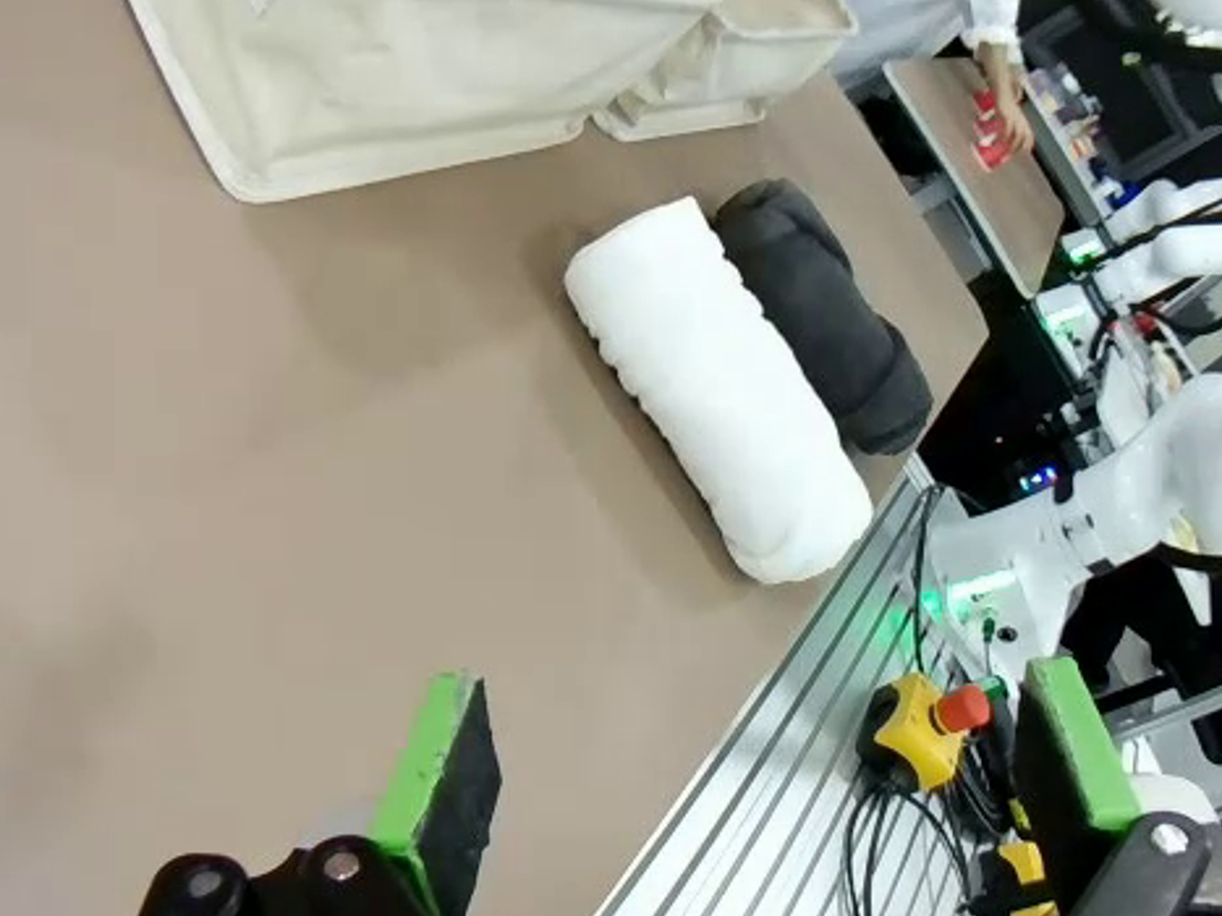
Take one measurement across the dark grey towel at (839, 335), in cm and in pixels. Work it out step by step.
True size ~ 21.8 cm
Edge pixels: (746, 186), (910, 448)
Size in the image = sqrt((910 - 746)**2 + (448 - 186)**2) = 309 px
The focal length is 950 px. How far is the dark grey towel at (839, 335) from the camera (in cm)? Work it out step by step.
Distance from the camera = focal length * true size / size in the image = 950 * 21.8 / 309 = 67.0 cm
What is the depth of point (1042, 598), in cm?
100.2
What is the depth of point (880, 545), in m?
0.99
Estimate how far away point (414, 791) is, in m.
0.11
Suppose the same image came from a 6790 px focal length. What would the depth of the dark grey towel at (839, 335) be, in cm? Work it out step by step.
Distance from the camera = focal length * true size / size in the image = 6790 * 21.8 / 309 = 479.0 cm
